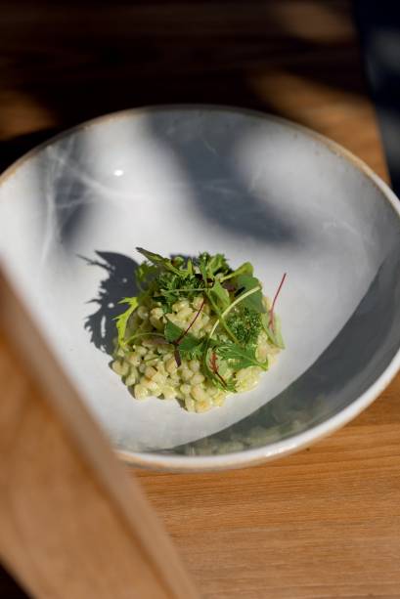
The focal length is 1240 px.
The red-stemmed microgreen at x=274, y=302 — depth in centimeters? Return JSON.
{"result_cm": 73.3}

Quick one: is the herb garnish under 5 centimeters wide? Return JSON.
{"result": false}

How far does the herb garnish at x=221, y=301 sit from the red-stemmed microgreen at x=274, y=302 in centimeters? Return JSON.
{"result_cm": 6.8}

